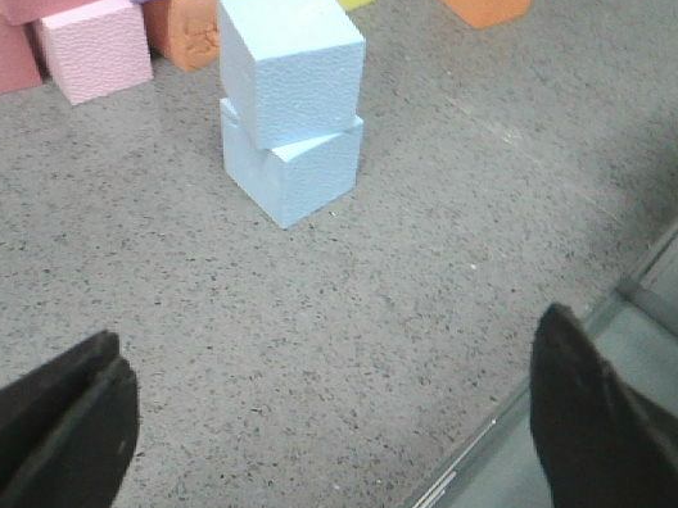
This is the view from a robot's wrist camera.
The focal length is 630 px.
Q: which is nearer, pixel 333,31 or pixel 344,237
A: Closer: pixel 333,31
Q: More than 200 millimetres between the camera and pixel 320,335? (yes/no)
A: yes
Q: From the camera's point of view, is pixel 36,411 more than 200 millimetres away? (yes/no)
A: no
Q: please estimate depth for pixel 424,341
Roughly is fine.
A: About 348 millimetres from the camera.
Q: Is pixel 176,107 less than 200 millimetres from the camera? (yes/no)
A: no
Q: What's the z-distance of pixel 267,95 from the camera? Roughly is fine.
A: About 314 millimetres.
Q: Find the distance between pixel 267,95 and pixel 320,335. Roughly is fine.
A: approx 130 millimetres
